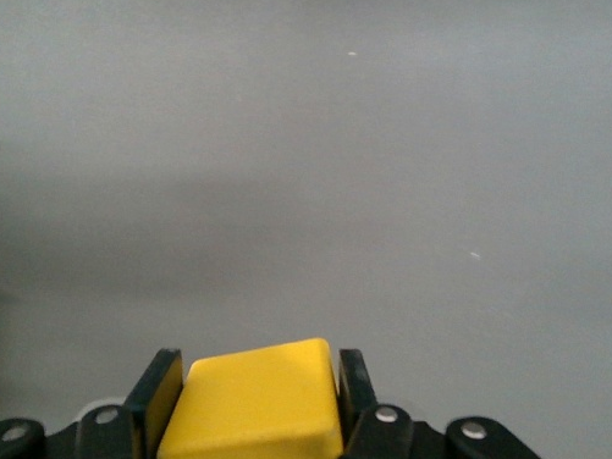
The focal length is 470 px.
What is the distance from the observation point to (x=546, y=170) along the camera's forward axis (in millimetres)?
503

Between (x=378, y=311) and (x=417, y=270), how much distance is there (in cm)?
6.9

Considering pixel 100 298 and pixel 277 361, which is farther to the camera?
pixel 100 298

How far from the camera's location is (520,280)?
1.787 ft

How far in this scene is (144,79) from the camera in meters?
0.500

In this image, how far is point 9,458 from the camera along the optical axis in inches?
3.84

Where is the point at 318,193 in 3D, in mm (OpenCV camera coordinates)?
(13, -40, 528)

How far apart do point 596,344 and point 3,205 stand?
72.8 centimetres

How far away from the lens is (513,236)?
0.528 m

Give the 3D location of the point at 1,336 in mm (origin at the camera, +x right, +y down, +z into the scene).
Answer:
(-417, 147, 626)

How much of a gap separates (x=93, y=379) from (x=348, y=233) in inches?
15.94

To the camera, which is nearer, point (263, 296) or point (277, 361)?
point (277, 361)

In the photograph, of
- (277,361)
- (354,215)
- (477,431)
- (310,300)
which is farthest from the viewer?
(310,300)

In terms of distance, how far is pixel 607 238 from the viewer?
1.713ft

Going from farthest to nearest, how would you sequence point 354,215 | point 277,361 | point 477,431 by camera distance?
1. point 354,215
2. point 277,361
3. point 477,431

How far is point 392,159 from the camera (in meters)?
0.510

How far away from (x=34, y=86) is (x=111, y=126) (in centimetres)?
9.8

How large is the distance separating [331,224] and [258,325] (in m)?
0.161

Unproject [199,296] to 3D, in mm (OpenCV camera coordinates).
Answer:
(-132, 82, 582)

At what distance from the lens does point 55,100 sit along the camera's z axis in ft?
1.687

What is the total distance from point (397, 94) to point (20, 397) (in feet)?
2.142

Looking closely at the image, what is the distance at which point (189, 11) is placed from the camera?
0.474 metres

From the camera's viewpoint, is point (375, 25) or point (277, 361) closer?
point (277, 361)
